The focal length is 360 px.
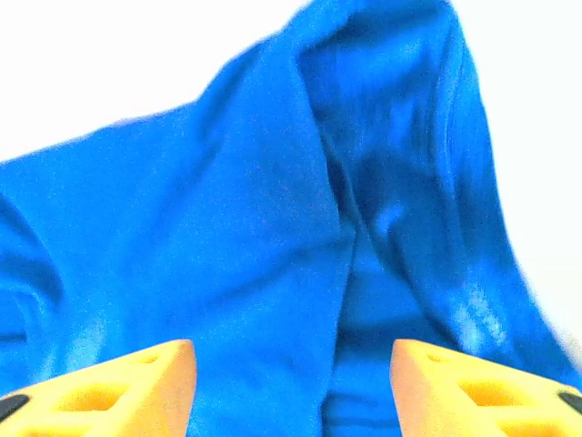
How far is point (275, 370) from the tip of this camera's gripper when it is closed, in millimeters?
81

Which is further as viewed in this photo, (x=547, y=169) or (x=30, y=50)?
(x=30, y=50)

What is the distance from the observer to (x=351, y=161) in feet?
0.522

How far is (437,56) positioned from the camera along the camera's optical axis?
14.1cm

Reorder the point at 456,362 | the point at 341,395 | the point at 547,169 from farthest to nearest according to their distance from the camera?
the point at 341,395 > the point at 547,169 > the point at 456,362

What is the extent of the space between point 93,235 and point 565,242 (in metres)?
0.230

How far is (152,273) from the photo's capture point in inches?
7.44

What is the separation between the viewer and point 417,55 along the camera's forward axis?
0.143m

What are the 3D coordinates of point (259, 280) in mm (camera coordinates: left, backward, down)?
(15, -170, 28)

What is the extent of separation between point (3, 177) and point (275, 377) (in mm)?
220

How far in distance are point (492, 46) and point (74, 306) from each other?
24.5 centimetres

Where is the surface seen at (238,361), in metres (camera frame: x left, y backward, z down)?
(0.025, -0.173, 0.068)

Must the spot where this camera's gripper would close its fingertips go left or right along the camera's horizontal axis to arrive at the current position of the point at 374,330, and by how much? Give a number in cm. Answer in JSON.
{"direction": "right", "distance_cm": 3.6}

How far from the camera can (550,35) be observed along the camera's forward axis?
136mm

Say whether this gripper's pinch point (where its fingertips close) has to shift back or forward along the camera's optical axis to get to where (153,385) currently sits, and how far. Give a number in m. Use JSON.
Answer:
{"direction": "back", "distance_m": 0.026}

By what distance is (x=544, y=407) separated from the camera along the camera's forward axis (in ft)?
0.197

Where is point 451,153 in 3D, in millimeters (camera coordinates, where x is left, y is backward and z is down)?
(-65, -144, -28)

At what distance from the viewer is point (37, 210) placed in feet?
0.725

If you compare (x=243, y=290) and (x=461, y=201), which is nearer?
(x=461, y=201)

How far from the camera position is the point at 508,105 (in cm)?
14.2

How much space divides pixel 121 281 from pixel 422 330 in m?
0.152

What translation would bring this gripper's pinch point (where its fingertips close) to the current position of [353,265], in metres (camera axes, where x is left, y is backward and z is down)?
(-0.027, -0.066, -0.016)

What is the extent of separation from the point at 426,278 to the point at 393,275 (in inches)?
0.53

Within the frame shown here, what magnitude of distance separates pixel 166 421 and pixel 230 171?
0.387ft

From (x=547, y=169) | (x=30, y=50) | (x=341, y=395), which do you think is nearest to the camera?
(x=547, y=169)

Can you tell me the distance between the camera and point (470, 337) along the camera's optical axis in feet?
0.476

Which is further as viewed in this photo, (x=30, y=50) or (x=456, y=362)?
(x=30, y=50)
